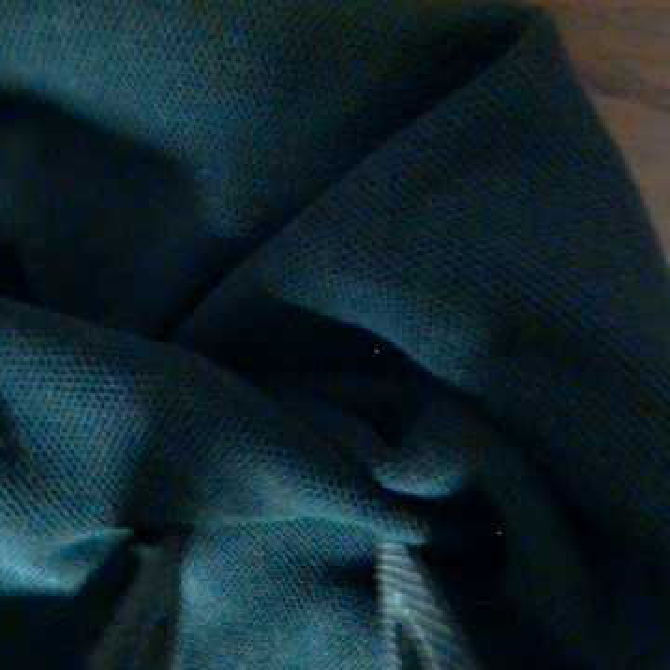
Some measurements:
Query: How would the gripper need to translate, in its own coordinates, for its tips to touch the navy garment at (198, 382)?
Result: To get to the navy garment at (198, 382): 0.4 inches left, 1.4 inches up and 0.3 inches back.
